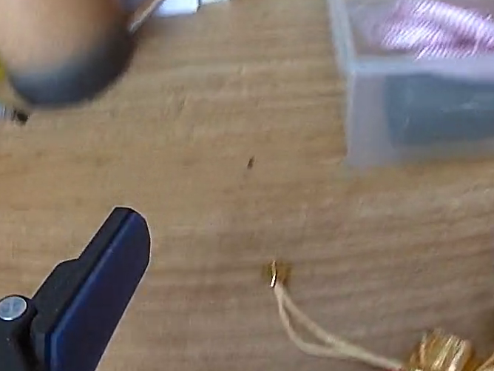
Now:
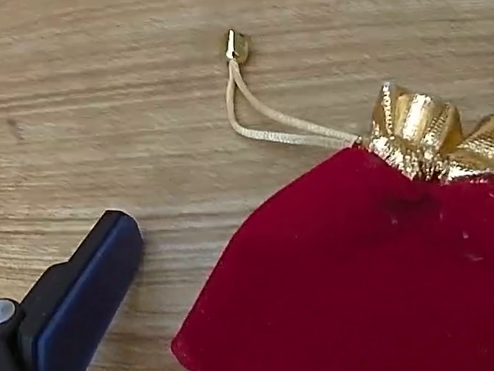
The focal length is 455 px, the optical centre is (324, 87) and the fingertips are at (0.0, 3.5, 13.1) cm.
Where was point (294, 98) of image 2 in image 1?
[314, 307]
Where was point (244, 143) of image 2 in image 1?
[281, 347]
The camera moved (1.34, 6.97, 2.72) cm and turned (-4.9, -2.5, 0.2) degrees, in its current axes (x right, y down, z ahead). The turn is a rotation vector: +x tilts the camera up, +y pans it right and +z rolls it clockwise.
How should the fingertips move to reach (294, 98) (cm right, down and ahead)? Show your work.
Match in image 1: (314, 307)
Lens distortion: too large to triangulate
Estimated depth ≈ 14.7 cm
Right of the camera = (x - centre x) · depth / focal length = (294 - 324) · 14.7 / 455 = -1.0 cm
Down from the camera = (y - centre y) · depth / focal length = (98 - 87) · 14.7 / 455 = 0.4 cm
From the fingertips = (right, down, depth) - fingertips = (-1.0, 0.4, 14.7) - (0.0, 3.5, 13.1) = (-1.0, -3.1, 1.6) cm
Between the fingers? no
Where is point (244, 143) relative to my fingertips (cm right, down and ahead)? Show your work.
Match in image 1: (281, 347)
Lens distortion: too large to triangulate
Estimated depth ≈ 13.6 cm
Right of the camera = (x - centre x) · depth / focal length = (244 - 324) · 13.6 / 455 = -2.4 cm
Down from the camera = (y - centre y) · depth / focal length = (143 - 87) · 13.6 / 455 = 1.7 cm
From the fingertips = (right, down, depth) - fingertips = (-2.4, 1.7, 13.6) - (0.0, 3.5, 13.1) = (-2.4, -1.8, 0.5) cm
Between the fingers? maybe
